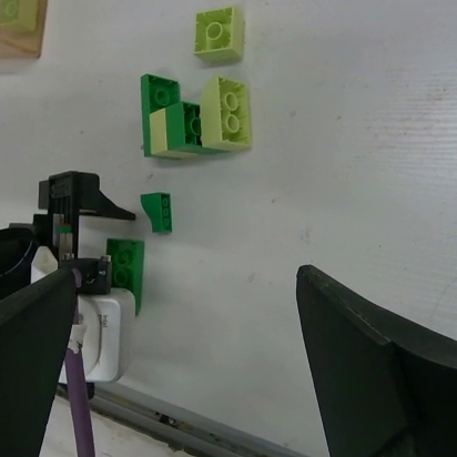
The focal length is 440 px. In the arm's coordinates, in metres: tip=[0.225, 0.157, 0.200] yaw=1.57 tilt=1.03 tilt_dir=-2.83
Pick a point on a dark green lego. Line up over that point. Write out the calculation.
Dark green lego: at (158, 202)
Spot straight below the gripper: (312, 264)
Error right in the picture ≈ -0.115 m
Error up in the picture ≈ 0.050 m
Picture right, in the arm's axes = (cos(yaw), sin(yaw)) = (cos(1.57), sin(1.57)) = (0.001, 1.000)
Picture up, in the arm's axes = (-sin(yaw), cos(yaw)) = (-1.000, 0.001)
Move = error right × picture right + error up × picture up = -0.115 × (0.001, 1.000) + 0.050 × (-1.000, 0.001) = (-0.050, -0.115) m
Target = tip + move = (0.225, 0.157) + (-0.050, -0.115) = (0.175, 0.042) m
Distance to move = √((-0.050)² + (-0.115)²) = 0.125 m
Already lined up (within 0.02 m)? 0.125 ≥ 0.02, so no
